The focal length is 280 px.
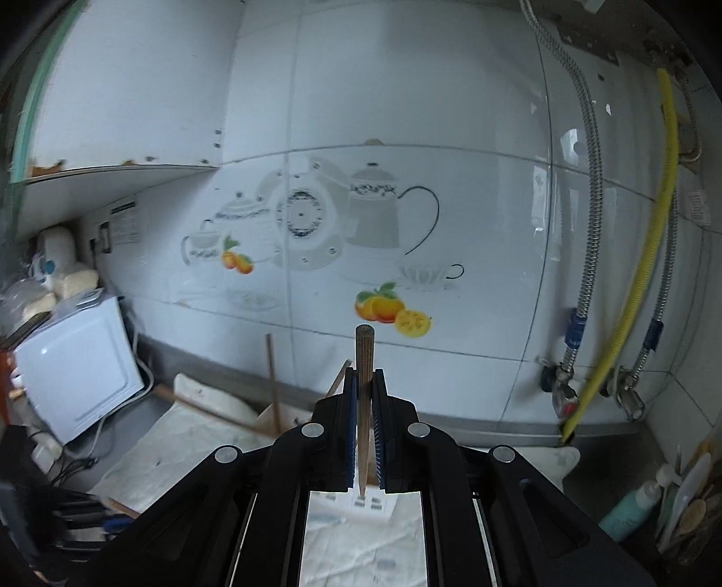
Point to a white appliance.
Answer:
(81, 361)

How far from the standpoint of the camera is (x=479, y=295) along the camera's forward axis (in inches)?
12.27

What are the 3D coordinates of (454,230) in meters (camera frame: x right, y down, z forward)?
(0.108, -0.088, 0.296)

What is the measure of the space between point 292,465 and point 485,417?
38.3 cm

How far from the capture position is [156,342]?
1.786 ft

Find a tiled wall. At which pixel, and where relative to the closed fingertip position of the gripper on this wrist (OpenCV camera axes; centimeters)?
(406, 113), offset (5.3, -26.2, 13.4)

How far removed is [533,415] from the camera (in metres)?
0.34

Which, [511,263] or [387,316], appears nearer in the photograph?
[511,263]

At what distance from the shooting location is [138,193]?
1.384ft

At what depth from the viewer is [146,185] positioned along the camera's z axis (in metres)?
0.37

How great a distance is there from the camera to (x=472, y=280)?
0.31 m

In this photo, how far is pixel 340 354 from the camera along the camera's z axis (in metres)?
0.40

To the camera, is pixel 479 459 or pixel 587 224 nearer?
pixel 479 459

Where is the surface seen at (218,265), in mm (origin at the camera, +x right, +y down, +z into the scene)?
(-232, -68, 410)

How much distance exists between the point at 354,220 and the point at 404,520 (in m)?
0.42

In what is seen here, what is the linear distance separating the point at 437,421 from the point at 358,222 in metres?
0.30

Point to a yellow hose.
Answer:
(646, 270)

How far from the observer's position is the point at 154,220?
427 millimetres

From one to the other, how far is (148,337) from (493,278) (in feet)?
2.47

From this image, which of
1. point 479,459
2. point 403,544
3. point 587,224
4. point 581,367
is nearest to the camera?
point 479,459
